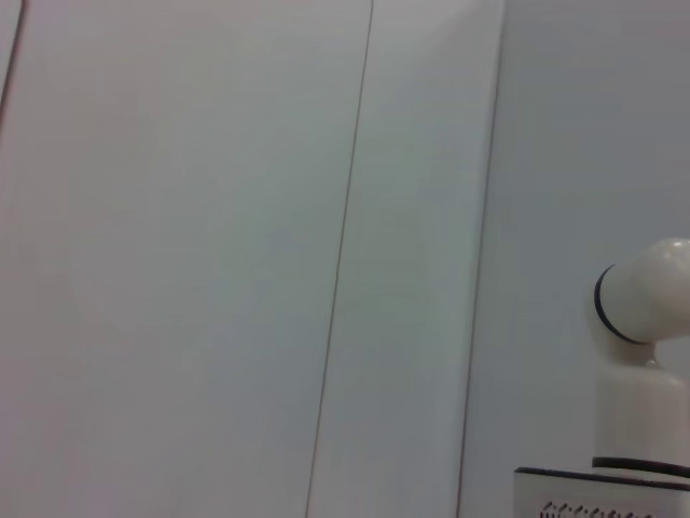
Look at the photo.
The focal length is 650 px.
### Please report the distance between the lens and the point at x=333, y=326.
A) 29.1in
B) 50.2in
A

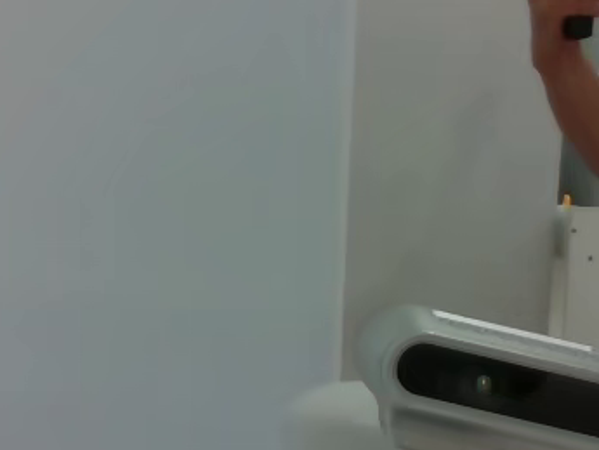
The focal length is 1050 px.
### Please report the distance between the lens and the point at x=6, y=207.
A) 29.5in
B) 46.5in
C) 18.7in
A

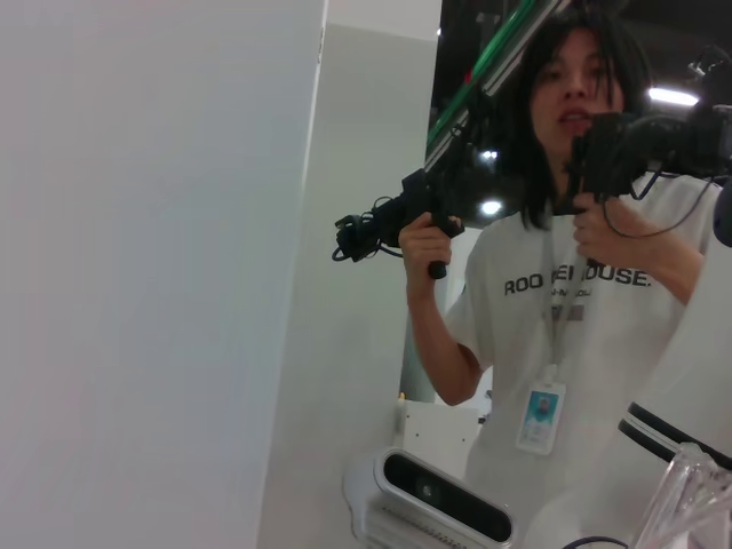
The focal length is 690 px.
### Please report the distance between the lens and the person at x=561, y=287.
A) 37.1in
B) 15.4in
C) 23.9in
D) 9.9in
A

